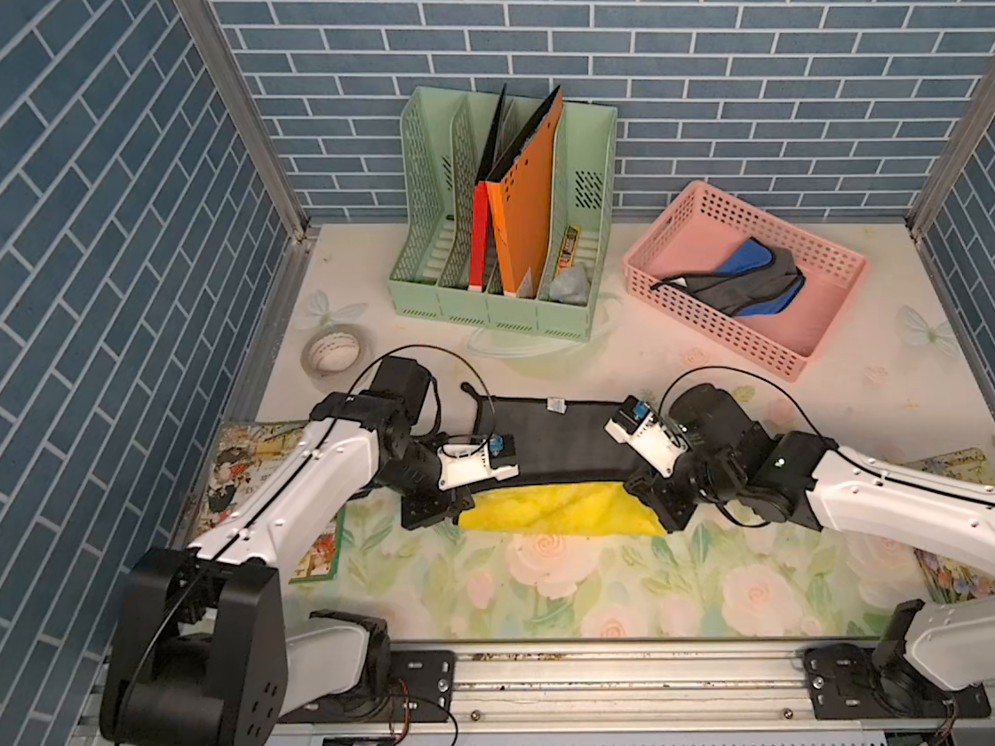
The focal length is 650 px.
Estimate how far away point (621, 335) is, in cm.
108.3
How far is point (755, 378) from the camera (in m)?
0.77
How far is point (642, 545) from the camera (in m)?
0.86
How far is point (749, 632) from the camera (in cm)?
79.1
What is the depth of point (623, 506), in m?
0.83
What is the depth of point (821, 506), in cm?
57.3
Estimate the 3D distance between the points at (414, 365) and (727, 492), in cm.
36.5
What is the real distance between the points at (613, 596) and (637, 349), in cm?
36.4
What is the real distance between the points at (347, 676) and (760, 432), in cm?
46.1
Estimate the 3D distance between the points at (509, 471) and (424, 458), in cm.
9.9
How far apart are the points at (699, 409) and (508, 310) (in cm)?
43.6
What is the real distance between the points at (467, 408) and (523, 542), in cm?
22.6
